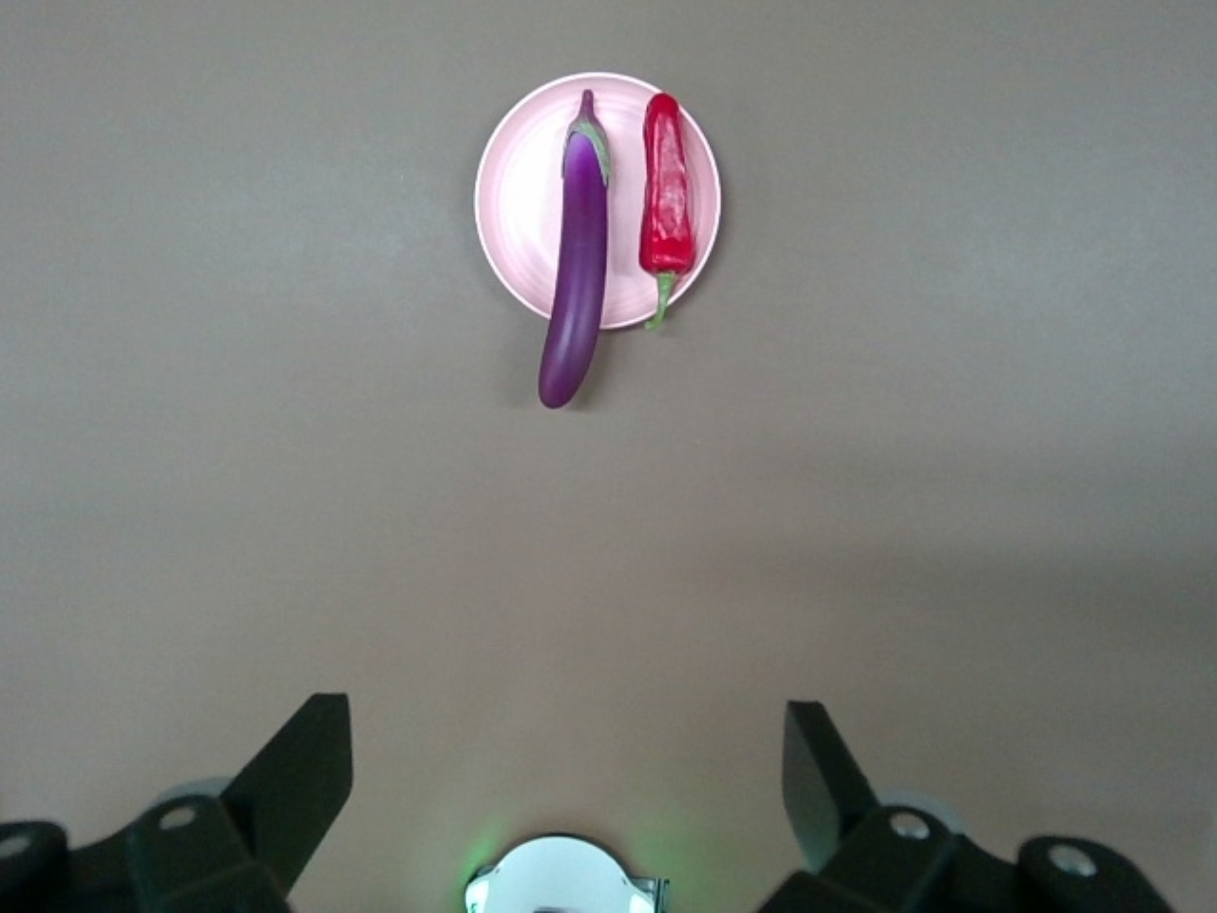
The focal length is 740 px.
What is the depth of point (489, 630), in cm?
68.8
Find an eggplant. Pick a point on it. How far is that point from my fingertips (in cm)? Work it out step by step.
Where the fingertips would meet: at (568, 743), depth ≈ 16.4 cm
Eggplant: at (577, 312), depth ≈ 56.2 cm
Forward = object depth − fingertip depth = 56.2 − 16.4 = 39.8 cm
Right of the fingertips ≈ -1.8 cm
Down from the fingertips ≈ -17.8 cm
Straight-line distance = √(forward² + right² + down²) = √(39.8² + (-1.8)² + (-17.8)²) = 43.6 cm
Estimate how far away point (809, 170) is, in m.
0.60
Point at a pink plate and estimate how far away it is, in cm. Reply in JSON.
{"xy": [518, 194], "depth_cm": 60.8}
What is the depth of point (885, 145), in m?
0.60
